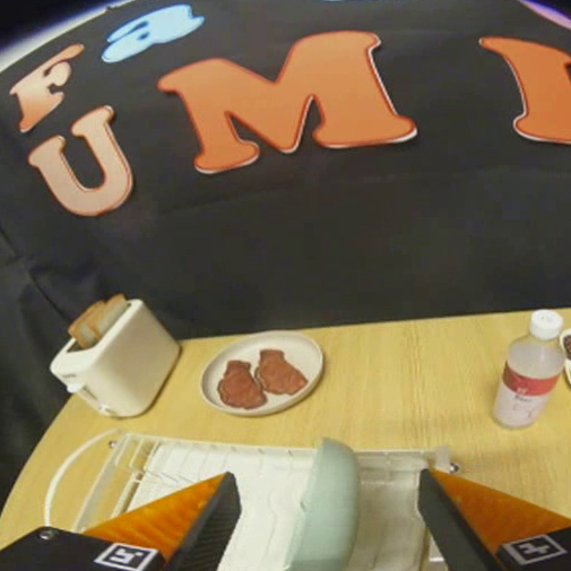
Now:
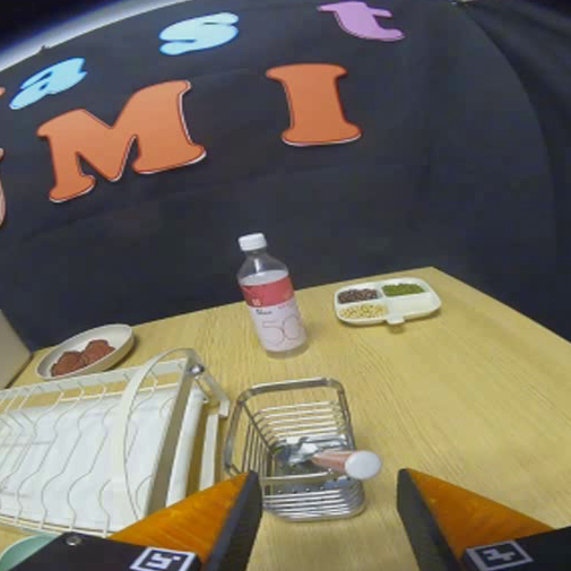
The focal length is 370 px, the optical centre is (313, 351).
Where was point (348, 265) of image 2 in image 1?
[564, 294]
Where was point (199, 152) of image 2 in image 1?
[408, 127]
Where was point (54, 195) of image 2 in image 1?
[202, 163]
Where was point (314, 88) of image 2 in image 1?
[544, 72]
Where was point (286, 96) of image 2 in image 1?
[513, 74]
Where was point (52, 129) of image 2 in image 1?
[181, 82]
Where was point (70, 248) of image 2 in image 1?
[228, 231]
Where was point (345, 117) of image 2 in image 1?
out of view
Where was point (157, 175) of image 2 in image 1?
[348, 151]
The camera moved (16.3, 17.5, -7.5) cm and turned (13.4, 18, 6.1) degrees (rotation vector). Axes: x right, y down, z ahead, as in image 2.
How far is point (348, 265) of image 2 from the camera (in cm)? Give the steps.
Match in image 1: (564, 294)
Lens distortion: too large to triangulate
Depth ≈ 73.5 cm
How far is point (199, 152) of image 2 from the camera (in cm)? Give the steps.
Match in image 1: (408, 127)
Lens distortion: too large to triangulate
Depth ≈ 57.2 cm
